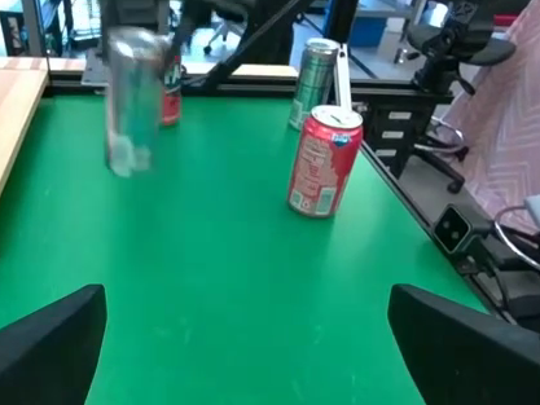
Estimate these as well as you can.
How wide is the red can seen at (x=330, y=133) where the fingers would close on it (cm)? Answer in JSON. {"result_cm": 6}
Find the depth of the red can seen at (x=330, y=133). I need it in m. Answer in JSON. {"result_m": 0.44}
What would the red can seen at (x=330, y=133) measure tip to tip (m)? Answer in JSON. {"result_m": 0.13}
